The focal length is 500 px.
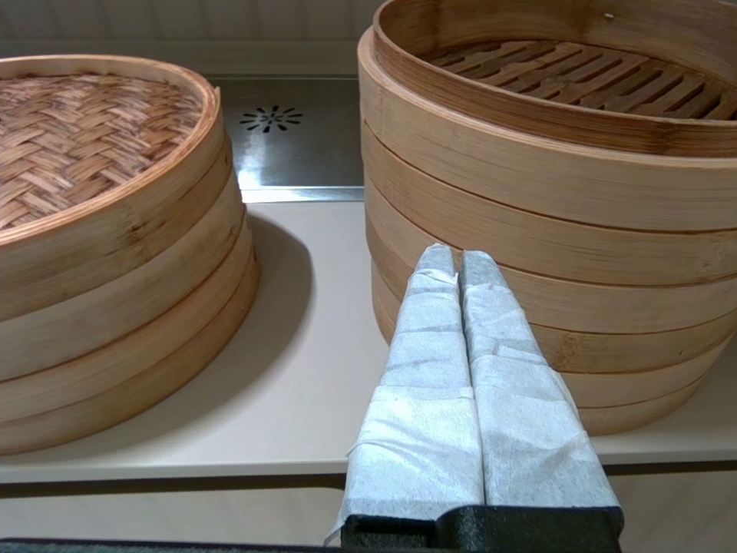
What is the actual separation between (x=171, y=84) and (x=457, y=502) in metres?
0.401

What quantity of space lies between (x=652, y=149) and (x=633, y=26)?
24.1cm

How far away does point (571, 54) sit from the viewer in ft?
1.202

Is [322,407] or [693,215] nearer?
[693,215]

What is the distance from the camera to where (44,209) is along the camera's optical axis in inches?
10.33

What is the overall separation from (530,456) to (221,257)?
0.984ft

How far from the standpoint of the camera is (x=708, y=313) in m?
0.237

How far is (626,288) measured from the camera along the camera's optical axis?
8.68 inches

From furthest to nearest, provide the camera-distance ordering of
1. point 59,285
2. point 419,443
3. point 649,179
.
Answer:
point 59,285 → point 649,179 → point 419,443

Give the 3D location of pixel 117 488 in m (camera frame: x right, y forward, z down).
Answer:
(-0.149, 0.308, 0.126)

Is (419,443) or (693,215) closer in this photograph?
(419,443)

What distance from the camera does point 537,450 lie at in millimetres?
73

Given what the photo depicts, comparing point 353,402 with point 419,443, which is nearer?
point 419,443

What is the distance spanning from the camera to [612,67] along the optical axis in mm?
351

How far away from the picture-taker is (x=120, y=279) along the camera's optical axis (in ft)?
0.906

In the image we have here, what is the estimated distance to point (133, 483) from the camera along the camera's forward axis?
30.8cm

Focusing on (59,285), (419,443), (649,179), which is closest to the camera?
(419,443)

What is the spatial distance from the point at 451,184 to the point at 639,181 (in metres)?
0.078

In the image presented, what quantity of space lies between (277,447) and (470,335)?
9.31 inches

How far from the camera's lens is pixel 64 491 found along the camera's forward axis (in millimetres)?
309

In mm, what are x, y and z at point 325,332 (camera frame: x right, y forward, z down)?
(-31, 371, 42)

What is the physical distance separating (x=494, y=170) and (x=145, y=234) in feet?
0.615

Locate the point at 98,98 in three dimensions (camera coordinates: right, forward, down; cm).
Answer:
(-18.1, 35.3, -12.0)
